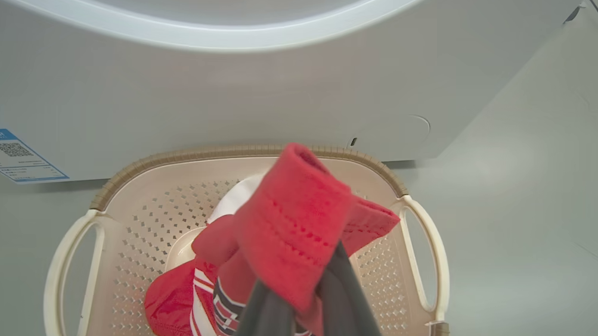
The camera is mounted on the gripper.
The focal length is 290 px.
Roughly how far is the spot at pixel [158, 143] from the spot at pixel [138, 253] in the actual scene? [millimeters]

102 millimeters.

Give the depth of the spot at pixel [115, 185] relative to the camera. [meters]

0.232 meters.

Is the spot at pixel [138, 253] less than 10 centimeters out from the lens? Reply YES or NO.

NO.

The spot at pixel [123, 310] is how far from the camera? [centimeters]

23.5 centimeters.

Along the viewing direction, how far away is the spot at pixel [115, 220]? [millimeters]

240 millimeters.

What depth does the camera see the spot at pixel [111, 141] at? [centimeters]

25.9 centimeters.

